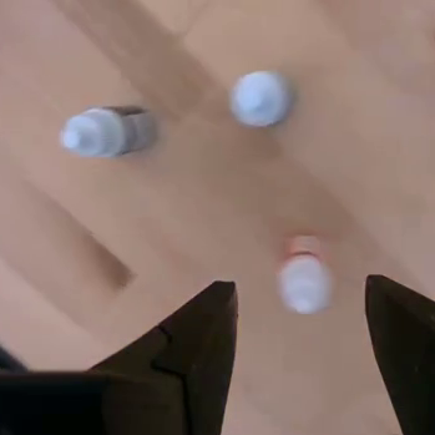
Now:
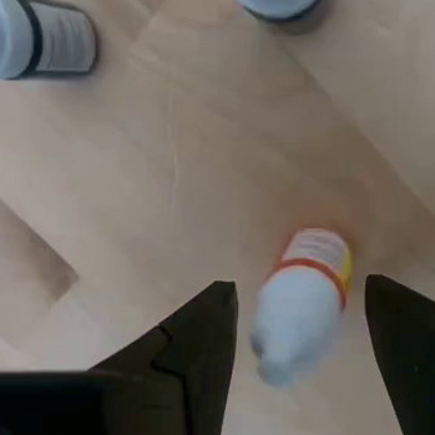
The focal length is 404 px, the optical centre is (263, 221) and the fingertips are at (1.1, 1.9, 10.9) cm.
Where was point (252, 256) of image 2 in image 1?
[253, 256]
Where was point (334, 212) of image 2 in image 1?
[303, 225]
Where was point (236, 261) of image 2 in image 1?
[243, 259]
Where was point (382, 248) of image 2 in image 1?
[338, 244]
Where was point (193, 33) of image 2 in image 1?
[210, 123]
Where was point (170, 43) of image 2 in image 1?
[197, 129]
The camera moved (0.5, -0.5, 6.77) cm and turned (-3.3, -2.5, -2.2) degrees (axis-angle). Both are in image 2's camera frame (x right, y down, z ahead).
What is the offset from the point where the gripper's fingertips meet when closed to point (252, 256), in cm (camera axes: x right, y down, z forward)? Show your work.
In image 1: (253, 256)
Lens distortion: small
Without the rotation = (253, 256) rotated by (3.3, 2.5, 2.2) degrees = (270, 233)
Parallax in y = 233 - 256 = -23 px
Pixels from centre = 233 - 221 = 12 px
Depth = (focal length × move down - pixels from centre × move ahead) / parallax = (404 × (-0.5) - 12 × 6.77) / (-23) = (-202 - 81.24) / (-23) = -283.24 / (-23) = 12.3 cm
Right of the camera = (x - centre x) × depth / focal length = (252 - 263) × 12.3 / 404 = -0.3 cm
Down from the camera = (y - centre y) × depth / focal length = (256 - 221) × 12.3 / 404 = 1.1 cm
Offset = (right, down, depth) - fingertips = (-0.3, 1.1, 12.3) - (1.1, 1.9, 10.9) = (-1.4, -0.8, 1.4) cm
Between the fingers? no
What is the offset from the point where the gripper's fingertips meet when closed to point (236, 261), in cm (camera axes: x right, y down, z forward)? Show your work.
In image 1: (243, 259)
Lens distortion: small
Without the rotation = (243, 259) rotated by (3.3, 2.5, 2.2) degrees = (260, 235)
Parallax in y = 235 - 261 = -26 px
Pixels from centre = 235 - 221 = 14 px
Depth = (focal length × move down - pixels from centre × move ahead) / parallax = (404 × (-0.5) - 14 × 6.77) / (-26) = (-202 - 94.78) / (-26) = -296.78 / (-26) = 11.4 cm
Right of the camera = (x - centre x) × depth / focal length = (236 - 263) × 11.4 / 404 = -0.8 cm
Down from the camera = (y - centre y) × depth / focal length = (261 - 221) × 11.4 / 404 = 1.1 cm
Offset = (right, down, depth) - fingertips = (-0.8, 1.1, 11.4) - (1.1, 1.9, 10.9) = (-1.9, -0.8, 0.5) cm
Between the fingers? maybe
